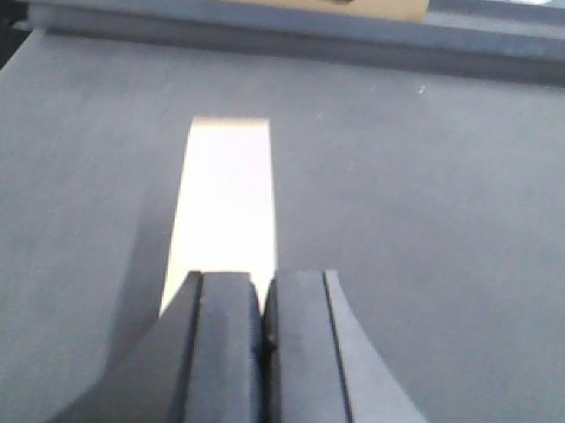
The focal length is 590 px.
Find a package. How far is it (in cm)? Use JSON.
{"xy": [228, 197], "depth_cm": 39.6}
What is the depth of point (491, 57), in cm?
89.7
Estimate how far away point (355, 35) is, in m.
0.869
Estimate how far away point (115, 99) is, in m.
0.716
